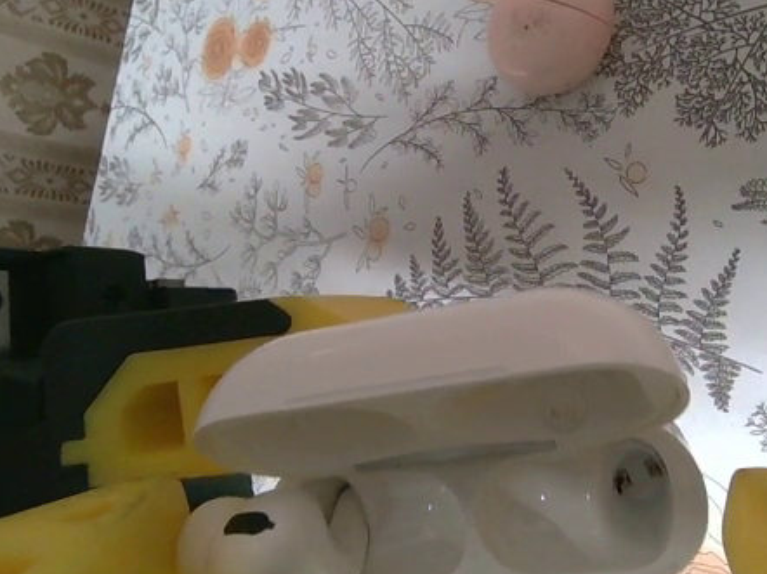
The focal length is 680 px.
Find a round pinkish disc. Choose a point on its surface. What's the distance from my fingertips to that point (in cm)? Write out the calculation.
Where the fingertips would meet: pixel (457, 503), depth ≈ 9.3 cm
Round pinkish disc: pixel (547, 21), depth ≈ 23.6 cm
Ahead = object depth - fingertip depth = 23.6 - 9.3 = 14.3 cm
Right of the fingertips ≈ 3.3 cm
Down from the fingertips ≈ -11.4 cm
Straight-line distance = sqrt(ahead^2 + right^2 + down^2) = sqrt(14.3^2 + 3.3^2 + (-11.4)^2) = 18.6 cm
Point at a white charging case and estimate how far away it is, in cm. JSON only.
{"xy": [460, 437], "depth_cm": 8.1}
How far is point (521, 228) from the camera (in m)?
0.260
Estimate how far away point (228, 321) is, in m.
0.103
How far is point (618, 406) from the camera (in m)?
0.074
